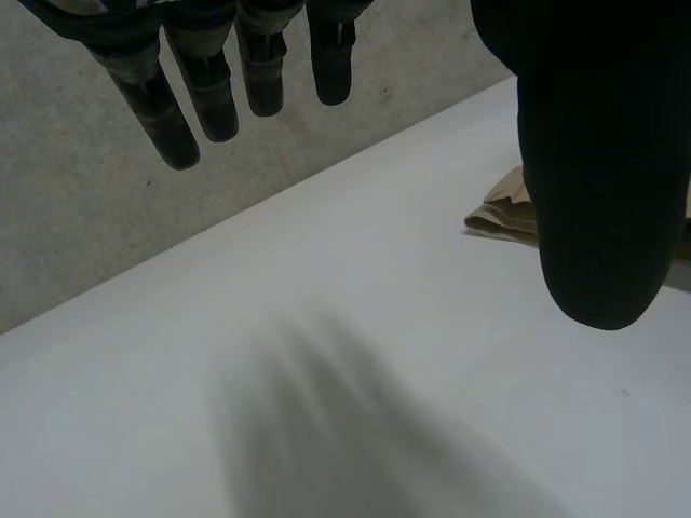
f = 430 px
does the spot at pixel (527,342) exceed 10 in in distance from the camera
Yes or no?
no
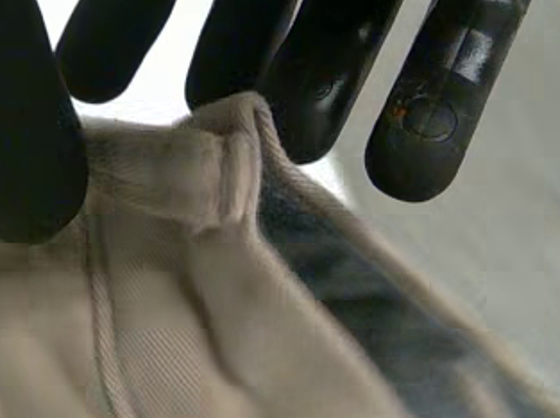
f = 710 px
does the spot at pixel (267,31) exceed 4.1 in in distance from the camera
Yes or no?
yes
